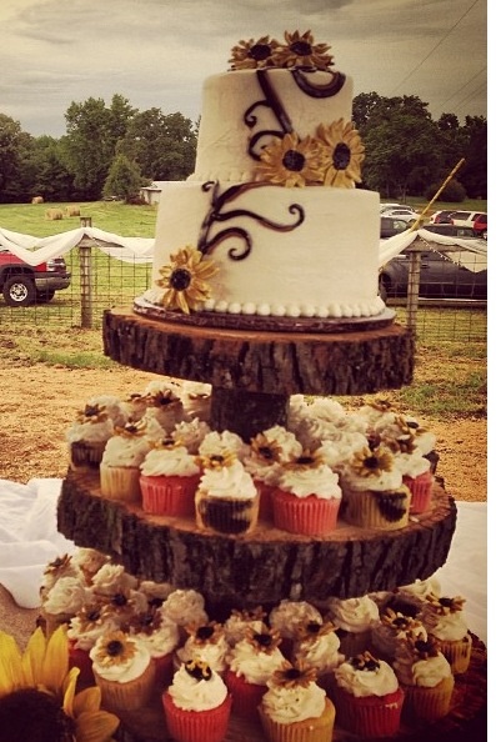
- camera-to-cupcake tier seen at column 256, row 550 distance: 124 centimeters
- the cupcake seen at column 270, row 462 depth (from camera): 134 centimeters
- depth of the white fondant cake seen at column 270, row 199: 127 centimeters
- the red cupcake liner seen at column 369, row 712 z distance from camera: 135 centimeters
- depth reading for the sunflower cake topper seen at column 186, row 280: 127 centimeters
- the point at column 354, row 633 z-depth: 148 centimeters
- the point at column 230, row 404 distance from viewpoint: 142 centimeters
- estimated depth of the point at column 174, row 136: 157 centimeters
